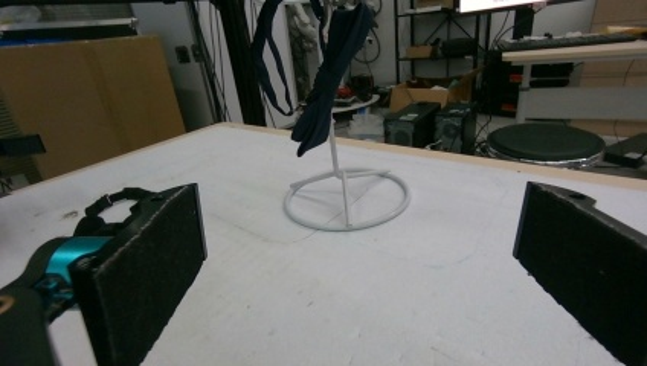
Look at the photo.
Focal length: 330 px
Estimate how far from the lens point <52, 162> is. Roughly is fine.
=> 5 feet
Estimate how far from the lens point <397, 49> is. Roughly is fine.
=> 10 feet
Estimate how far from the lens point <23, 31> is. Roughly is fine.
=> 5 feet
